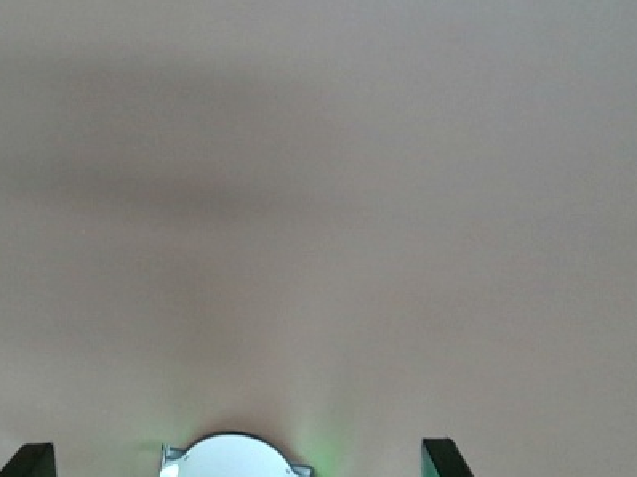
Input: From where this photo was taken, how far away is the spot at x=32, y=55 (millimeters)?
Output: 580 mm
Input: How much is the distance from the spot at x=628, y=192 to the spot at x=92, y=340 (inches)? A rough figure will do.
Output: 24 in
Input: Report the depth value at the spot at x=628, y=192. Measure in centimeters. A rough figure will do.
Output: 63 cm
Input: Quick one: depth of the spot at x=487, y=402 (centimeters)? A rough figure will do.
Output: 73 cm
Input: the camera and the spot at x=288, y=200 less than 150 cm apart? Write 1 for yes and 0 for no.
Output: 1
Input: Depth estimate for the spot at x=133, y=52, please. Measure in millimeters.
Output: 578 mm
